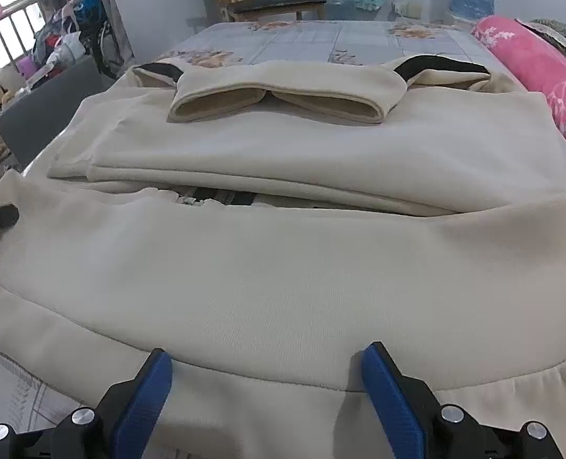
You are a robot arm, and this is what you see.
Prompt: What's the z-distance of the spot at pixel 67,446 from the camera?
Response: 5.0 cm

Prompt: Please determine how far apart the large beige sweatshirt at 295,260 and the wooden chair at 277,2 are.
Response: 145.6 cm

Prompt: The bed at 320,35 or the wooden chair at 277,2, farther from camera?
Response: The wooden chair

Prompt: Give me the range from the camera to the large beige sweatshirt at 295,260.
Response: 15.0 cm

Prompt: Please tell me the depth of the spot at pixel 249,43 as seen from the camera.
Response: 46.5 cm

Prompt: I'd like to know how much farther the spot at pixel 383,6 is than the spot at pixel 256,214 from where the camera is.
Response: 131.9 cm

